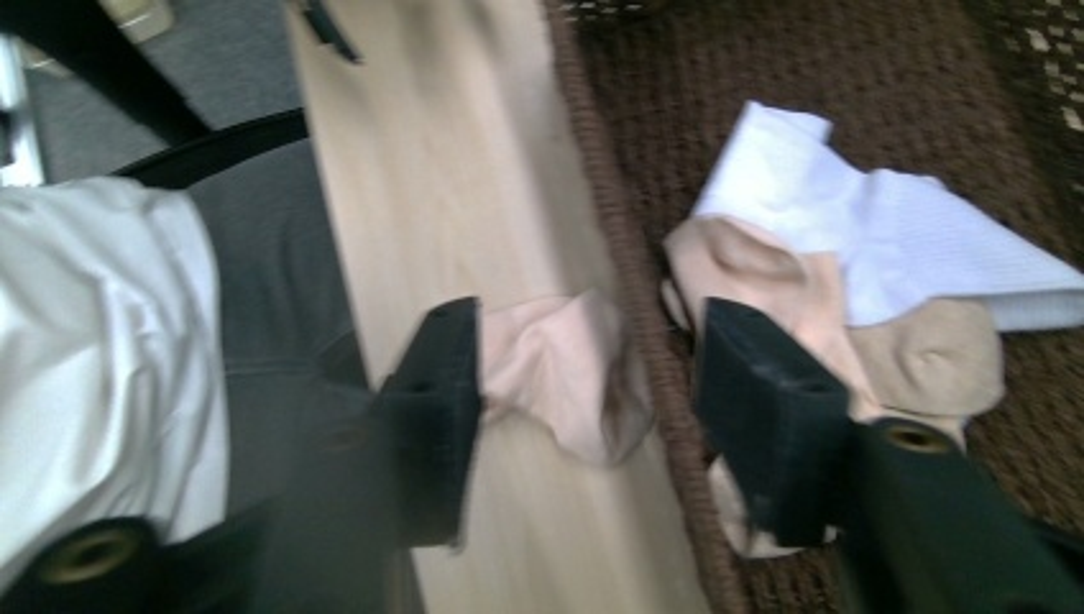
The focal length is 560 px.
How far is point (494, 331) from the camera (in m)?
0.330
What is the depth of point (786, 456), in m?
0.071
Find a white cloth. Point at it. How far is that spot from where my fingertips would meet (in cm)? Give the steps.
Where the fingertips would meet: pixel (585, 338), depth: about 11.2 cm
White cloth: pixel (919, 246), depth: about 28.4 cm
Ahead = object depth - fingertip depth = 28.4 - 11.2 = 17.2 cm
Right of the fingertips: about 18.5 cm
Down from the fingertips: about -3.7 cm
Distance = sqrt(ahead^2 + right^2 + down^2) = sqrt(17.2^2 + 18.5^2 + (-3.7)^2) = 25.5 cm
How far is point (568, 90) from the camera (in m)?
0.224
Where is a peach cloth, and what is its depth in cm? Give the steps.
Pixel: (563, 369)
Opposite edges: (553, 297), (574, 454)
Span in pixels = sqrt((574 - 553)^2 + (454 - 297)^2) = 158 px
Real span: about 9.1 cm
Distance = focal length * real span / span in pixels = 560 * 9.1 / 158 = 32.3 cm
